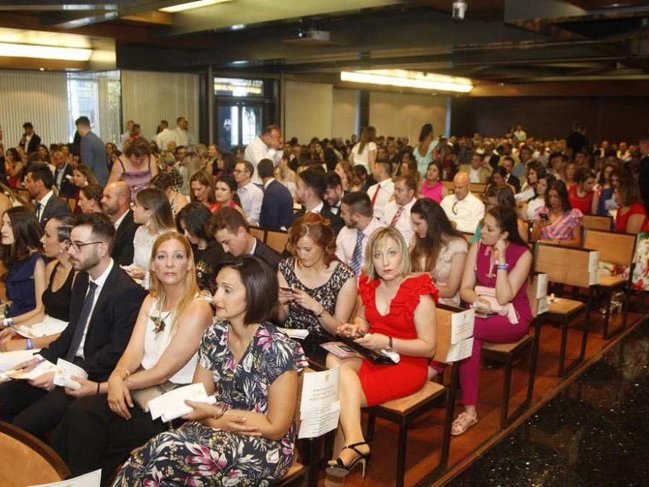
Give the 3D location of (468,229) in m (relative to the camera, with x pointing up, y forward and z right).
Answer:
(0.14, 6.47, 1.48)

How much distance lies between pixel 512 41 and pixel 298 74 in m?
8.20

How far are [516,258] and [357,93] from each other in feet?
54.6

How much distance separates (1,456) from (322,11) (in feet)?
23.7

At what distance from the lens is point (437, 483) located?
3.19 meters

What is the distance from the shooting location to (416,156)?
11.0 meters

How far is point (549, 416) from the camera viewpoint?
3.96 metres

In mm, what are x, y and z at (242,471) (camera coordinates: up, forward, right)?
(-821, 2255, -297)

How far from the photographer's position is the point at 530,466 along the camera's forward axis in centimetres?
338

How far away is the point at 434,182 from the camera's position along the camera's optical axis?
730 centimetres

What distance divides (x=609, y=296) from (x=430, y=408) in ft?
9.75

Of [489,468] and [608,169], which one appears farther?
[608,169]

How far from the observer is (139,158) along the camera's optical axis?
6.86 meters

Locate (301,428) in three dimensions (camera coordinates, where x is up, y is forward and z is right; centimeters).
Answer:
(-69, 233, -8)

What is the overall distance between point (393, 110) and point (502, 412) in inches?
741

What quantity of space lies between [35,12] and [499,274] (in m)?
8.33

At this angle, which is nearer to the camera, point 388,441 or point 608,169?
point 388,441

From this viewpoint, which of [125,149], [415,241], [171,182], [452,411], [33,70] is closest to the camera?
[452,411]

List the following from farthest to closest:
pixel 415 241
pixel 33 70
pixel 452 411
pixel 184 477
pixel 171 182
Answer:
pixel 33 70 → pixel 171 182 → pixel 415 241 → pixel 452 411 → pixel 184 477

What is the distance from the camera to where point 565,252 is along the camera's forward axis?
4838mm

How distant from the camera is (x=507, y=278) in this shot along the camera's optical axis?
3927 millimetres

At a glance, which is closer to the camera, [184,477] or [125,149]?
[184,477]

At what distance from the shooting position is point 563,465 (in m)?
3.39
